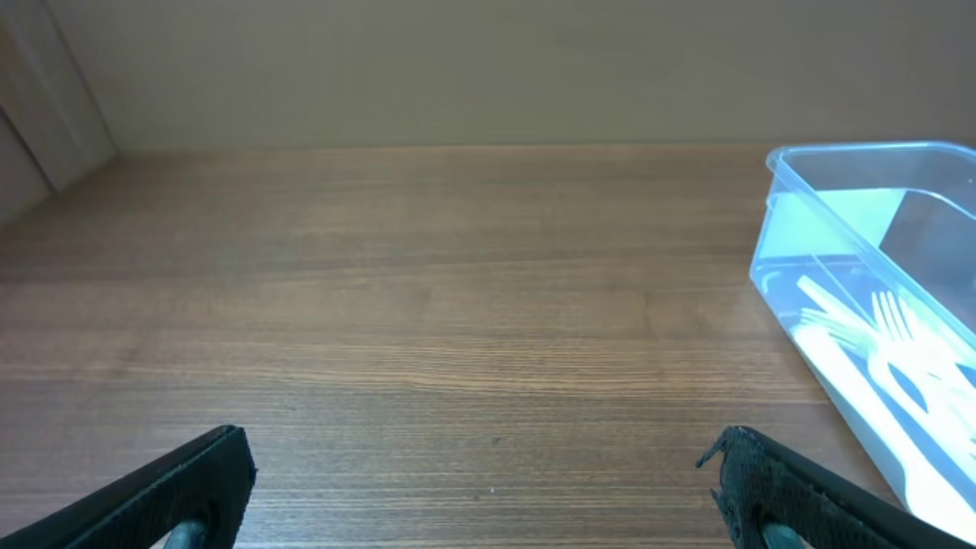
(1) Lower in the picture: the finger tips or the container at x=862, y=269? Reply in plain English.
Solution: In the picture, the finger tips appear lower than the container at x=862, y=269.
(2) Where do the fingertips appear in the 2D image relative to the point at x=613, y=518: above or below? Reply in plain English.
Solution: In the 2D image, the fingertips are above the point at x=613, y=518.
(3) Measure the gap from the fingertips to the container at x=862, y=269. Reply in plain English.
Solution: I'd put it at 25.5 centimetres.
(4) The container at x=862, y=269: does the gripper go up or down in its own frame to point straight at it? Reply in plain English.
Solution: Shift down.
